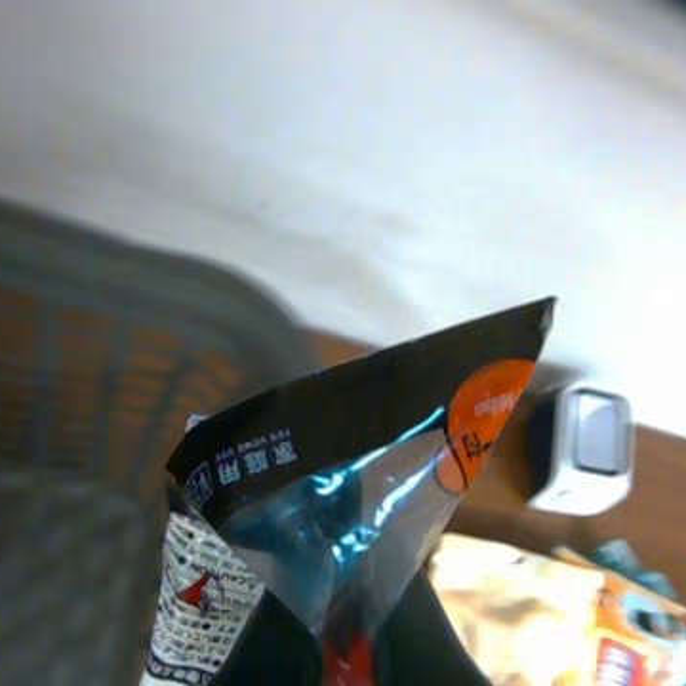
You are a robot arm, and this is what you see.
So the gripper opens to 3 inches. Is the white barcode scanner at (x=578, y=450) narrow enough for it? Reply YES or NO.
NO
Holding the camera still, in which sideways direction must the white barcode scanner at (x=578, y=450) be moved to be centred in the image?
left
